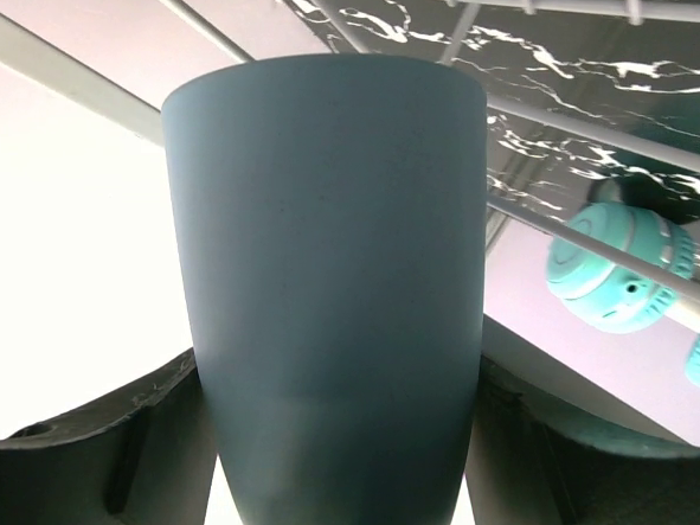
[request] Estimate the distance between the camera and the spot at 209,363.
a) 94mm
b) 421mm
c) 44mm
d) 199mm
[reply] a
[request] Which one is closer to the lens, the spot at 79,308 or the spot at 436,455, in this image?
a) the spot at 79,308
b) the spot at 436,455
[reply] b
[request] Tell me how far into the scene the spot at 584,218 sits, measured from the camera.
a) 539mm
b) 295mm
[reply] b
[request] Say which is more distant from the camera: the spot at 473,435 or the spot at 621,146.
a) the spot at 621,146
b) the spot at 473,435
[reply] a
